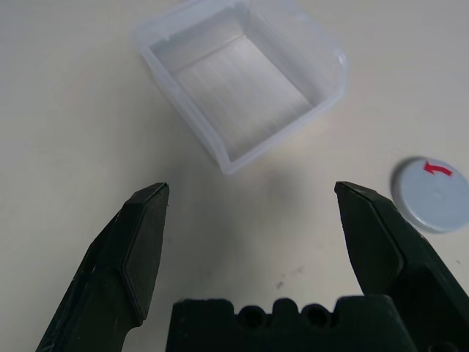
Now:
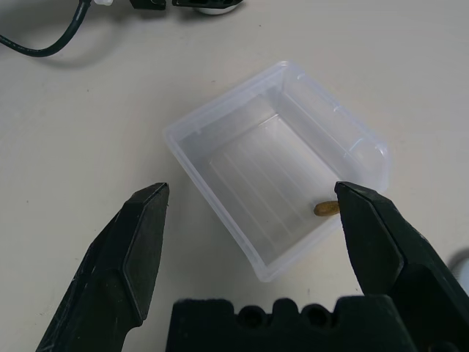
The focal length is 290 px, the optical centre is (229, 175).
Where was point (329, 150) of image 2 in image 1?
[294, 69]
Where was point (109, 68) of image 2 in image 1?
out of view
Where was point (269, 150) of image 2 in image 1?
[237, 68]
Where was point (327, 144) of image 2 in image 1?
[293, 64]
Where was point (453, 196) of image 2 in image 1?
[402, 114]
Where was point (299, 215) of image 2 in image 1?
[263, 128]
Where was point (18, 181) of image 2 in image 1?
out of view
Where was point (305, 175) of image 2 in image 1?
[271, 92]
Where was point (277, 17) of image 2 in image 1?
out of view
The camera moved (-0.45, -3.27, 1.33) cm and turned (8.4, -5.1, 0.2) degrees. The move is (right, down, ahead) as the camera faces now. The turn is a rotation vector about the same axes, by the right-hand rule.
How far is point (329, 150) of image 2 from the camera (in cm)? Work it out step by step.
In image 1: (294, 69)
Lens distortion: small
Corrected for the turn = (294, 69) rotated by (-8.4, 5.1, -0.2) degrees = (318, 113)
Disparity in y = 113 - 150 = -37 px
Pixels from centre = 113 - 175 = -62 px
Depth = (focal length × move down - pixels from centre × move ahead) / disparity = (290 × (-3.27) - (-62) × 1.33) / (-37) = (-948.3 - (-82.46)) / (-37) = -865.84 / (-37) = 23.4 cm
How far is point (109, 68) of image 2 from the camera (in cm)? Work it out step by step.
In image 1: out of view, so can't triangulate
Estimated depth ≈ 29.2 cm
